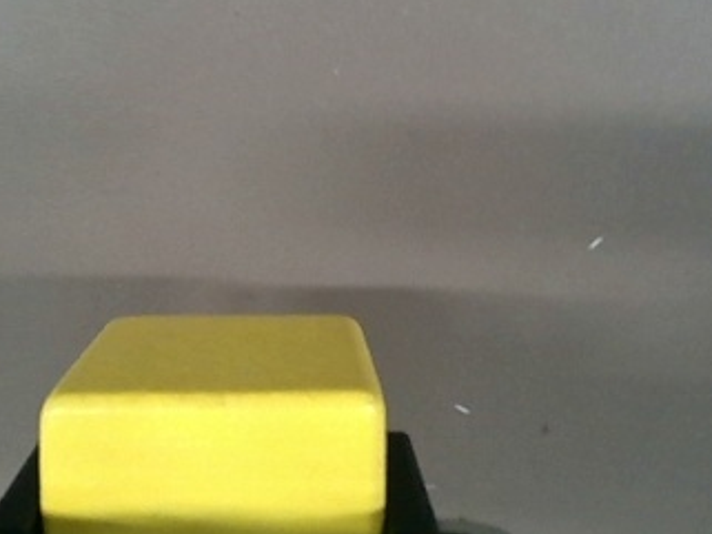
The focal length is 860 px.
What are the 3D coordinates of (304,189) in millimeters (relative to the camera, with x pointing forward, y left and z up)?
(214, 13, 20)

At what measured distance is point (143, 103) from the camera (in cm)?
20.6

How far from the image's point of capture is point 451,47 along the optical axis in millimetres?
204

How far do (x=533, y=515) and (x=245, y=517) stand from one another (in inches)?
5.22

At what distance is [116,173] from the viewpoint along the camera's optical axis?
0.21m

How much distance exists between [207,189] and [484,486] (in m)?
0.11

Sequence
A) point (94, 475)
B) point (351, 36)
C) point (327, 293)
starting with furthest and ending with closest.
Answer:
point (327, 293) > point (351, 36) > point (94, 475)

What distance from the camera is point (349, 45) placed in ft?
0.67

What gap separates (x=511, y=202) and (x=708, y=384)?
0.234 feet

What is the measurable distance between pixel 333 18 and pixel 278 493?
0.12 metres

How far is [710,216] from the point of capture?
8.62 inches

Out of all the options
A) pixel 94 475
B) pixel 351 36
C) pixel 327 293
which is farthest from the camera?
pixel 327 293

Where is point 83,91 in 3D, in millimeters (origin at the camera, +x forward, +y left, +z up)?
(205, 68, 43)

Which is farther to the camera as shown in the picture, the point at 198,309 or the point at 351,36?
the point at 198,309

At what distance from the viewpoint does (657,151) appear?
8.40 inches

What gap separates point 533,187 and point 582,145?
0.61 inches

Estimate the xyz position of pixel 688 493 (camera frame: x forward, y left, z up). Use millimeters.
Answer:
(243, -88, -59)

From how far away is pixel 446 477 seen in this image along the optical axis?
0.24 metres

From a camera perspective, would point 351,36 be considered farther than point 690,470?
No

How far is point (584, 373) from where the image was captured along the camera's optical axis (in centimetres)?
23.1

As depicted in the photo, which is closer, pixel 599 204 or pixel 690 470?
pixel 599 204

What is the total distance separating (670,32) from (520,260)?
0.07 metres

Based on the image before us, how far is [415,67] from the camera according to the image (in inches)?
8.08
